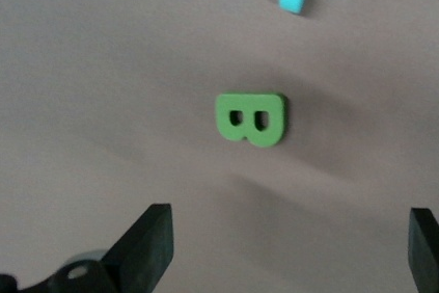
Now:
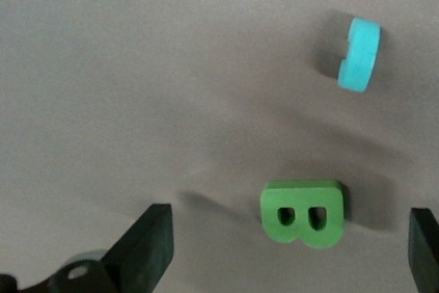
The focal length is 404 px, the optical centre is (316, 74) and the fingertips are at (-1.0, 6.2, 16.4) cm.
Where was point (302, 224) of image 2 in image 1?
[248, 125]
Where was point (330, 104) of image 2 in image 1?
[273, 24]
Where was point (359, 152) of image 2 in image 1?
[300, 70]
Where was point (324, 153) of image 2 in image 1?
[269, 68]
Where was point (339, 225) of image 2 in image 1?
[280, 128]
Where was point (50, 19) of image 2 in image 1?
out of view
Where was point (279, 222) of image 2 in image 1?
[230, 123]
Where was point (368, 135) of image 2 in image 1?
[306, 54]
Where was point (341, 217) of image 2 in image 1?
[282, 121]
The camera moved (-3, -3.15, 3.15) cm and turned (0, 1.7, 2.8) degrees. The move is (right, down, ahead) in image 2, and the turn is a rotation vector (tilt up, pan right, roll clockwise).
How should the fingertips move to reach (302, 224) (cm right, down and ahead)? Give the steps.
Match in image 1: (248, 125)
Lens distortion: small
Without the rotation = (248, 125) rotated by (0, -1.7, -2.8) degrees = (238, 129)
Shift in y = 129 − 224 = -95 px
Pixels from centre = 129 − 74 = 55 px
Depth = (focal length × move down − pixels from centre × move ahead) ÷ shift = (404 × (-3.15) − 55 × 3.15) ÷ (-95) = (-1272.6 − 173.25) ÷ (-95) = -1445.85 ÷ (-95) = 15.2 cm
Right of the camera = (x − centre x) × depth ÷ focal length = (302 − 316) × 15.2 ÷ 404 = -0.5 cm
Down from the camera = (y − centre y) × depth ÷ focal length = (224 − 74) × 15.2 ÷ 404 = 5.6 cm
Offset = (right, down, depth) − fingertips = (-0.5, 5.6, 15.2) − (-1.0, 6.2, 16.4) = (0.5, -0.6, -1.2) cm
If I closed now, would that point be between the fingertips? yes
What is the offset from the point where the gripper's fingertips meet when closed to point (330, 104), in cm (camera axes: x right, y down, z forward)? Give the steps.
Match in image 1: (273, 24)
Lens distortion: small
Without the rotation = (273, 24) rotated by (0, -1.7, -2.8) degrees = (258, 26)
Shift in y = 26 − 104 = -78 px
Pixels from centre = 26 − 74 = -48 px
Depth = (focal length × move down − pixels from centre × move ahead) ÷ shift = (404 × (-3.15) − (-48) × 3.15) ÷ (-78) = (-1272.6 − (-151.2)) ÷ (-78) = -1121.4 ÷ (-78) = 14.4 cm
Right of the camera = (x − centre x) × depth ÷ focal length = (330 − 316) × 14.4 ÷ 404 = 0.5 cm
Down from the camera = (y − centre y) × depth ÷ focal length = (104 − 74) × 14.4 ÷ 404 = 1.1 cm
Offset = (right, down, depth) − fingertips = (0.5, 1.1, 14.4) − (-1.0, 6.2, 16.4) = (1.5, -5.1, -2.0) cm
If I closed now, would that point be between the fingertips? no
